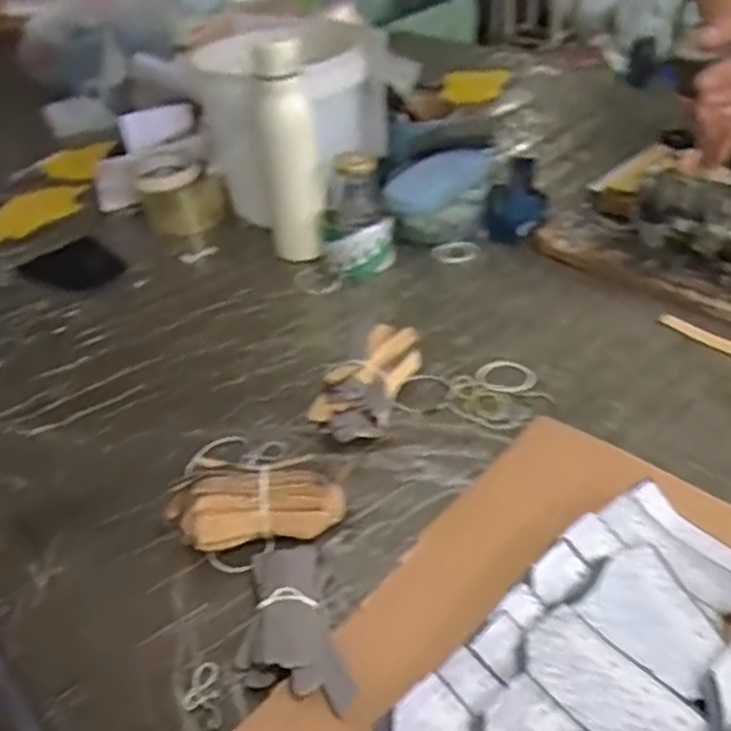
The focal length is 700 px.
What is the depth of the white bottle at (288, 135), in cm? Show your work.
Opposite edges: (272, 41), (306, 261)
True span ≈ 25.0 cm
Apparent span = √((306 − 272)² + (261 − 41)²) = 223 px
Distance = focal length × true span ÷ apparent span = 700 × 25.0 ÷ 223 = 78.5 cm
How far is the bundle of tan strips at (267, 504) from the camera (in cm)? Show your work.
Opposite edges: (165, 507), (346, 505)
True span ≈ 13.0 cm
Apparent span = √((346 − 165)² + (507 − 505)²) = 181 px
Distance = focal length × true span ÷ apparent span = 700 × 13.0 ÷ 181 = 50.3 cm
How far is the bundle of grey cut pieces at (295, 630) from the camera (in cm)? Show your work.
Opposite edges: (289, 547), (338, 716)
True span ≈ 11.1 cm
Apparent span = √((338 − 289)² + (716 − 547)²) = 176 px
Distance = focal length × true span ÷ apparent span = 700 × 11.1 ÷ 176 = 44.1 cm
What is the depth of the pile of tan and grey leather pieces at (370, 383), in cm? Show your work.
Opposite edges: (407, 326), (341, 443)
True span ≈ 11.6 cm
Apparent span = √((407 − 341)² + (443 − 326)²) = 134 px
Distance = focal length × true span ÷ apparent span = 700 × 11.6 ÷ 134 = 60.6 cm
